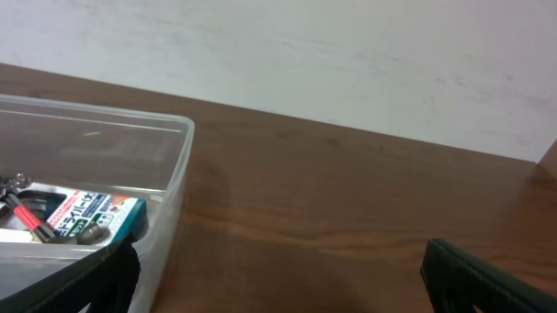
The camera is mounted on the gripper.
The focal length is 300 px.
How far is the point at [5, 55] to the point at [198, 62]?
A) 184 mm
B) 830 mm
C) 391 mm
D) 87 mm
C

Find the distance between the point at [237, 165] and the camera.
A) 280 mm
B) 690 mm
C) 439 mm
C

The point at [471, 21] to the point at [9, 185], how far?
A) 401 mm
B) 678 mm
C) 1933 mm
D) 1145 mm
B

From where this photo was taken, how far away is the point at [471, 21]?
A) 291 mm
B) 169 mm
C) 98 mm
D) 501 mm
D

Estimate how far from the lens the point at [198, 62] is.
A) 282 mm
B) 558 mm
B

